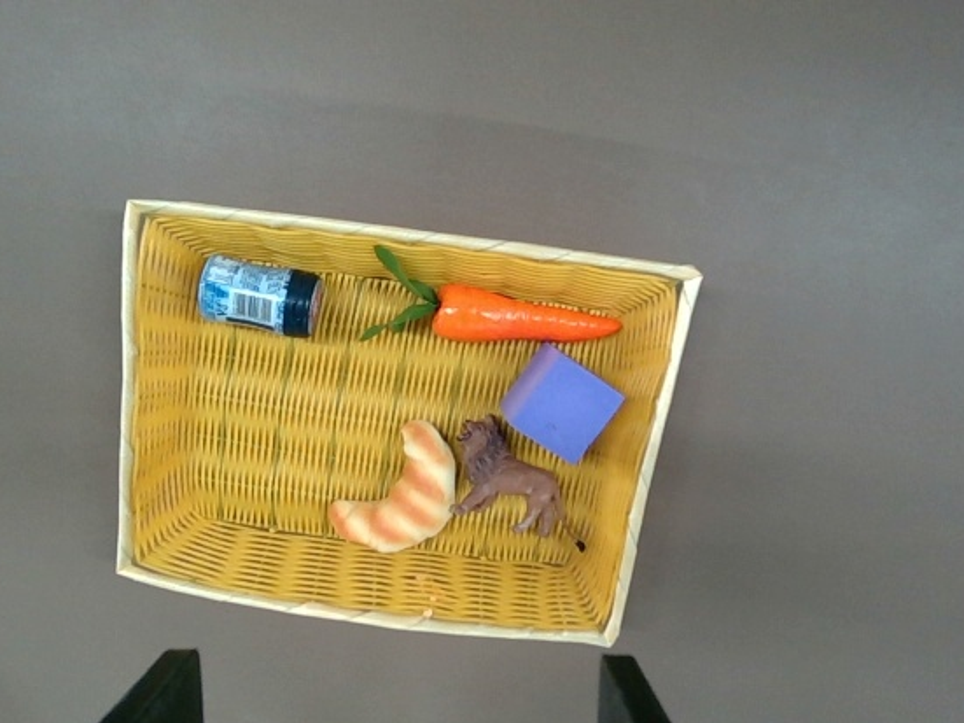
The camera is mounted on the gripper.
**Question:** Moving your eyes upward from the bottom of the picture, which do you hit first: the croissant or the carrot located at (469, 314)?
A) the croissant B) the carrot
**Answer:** A

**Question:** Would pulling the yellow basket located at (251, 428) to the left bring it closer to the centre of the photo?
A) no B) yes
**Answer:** A

